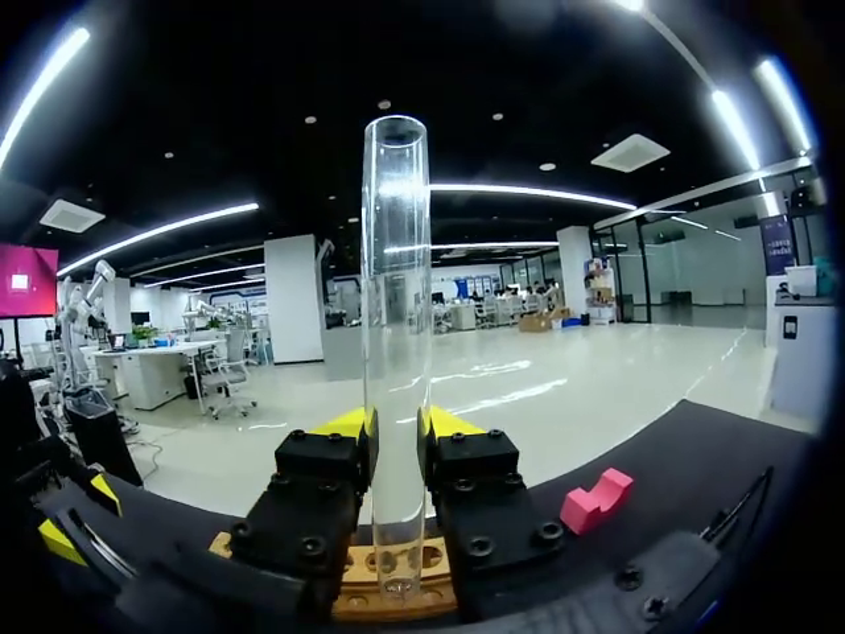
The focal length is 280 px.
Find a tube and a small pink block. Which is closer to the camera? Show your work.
Tube: at (394, 223), depth ~ 8.6 cm
Small pink block: at (585, 509), depth ~ 17.6 cm
Comparison: 8.6 < 17.6
Closer to the camera: tube
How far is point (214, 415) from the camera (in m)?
2.204
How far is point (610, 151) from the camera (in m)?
2.720
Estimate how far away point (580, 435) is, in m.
1.580
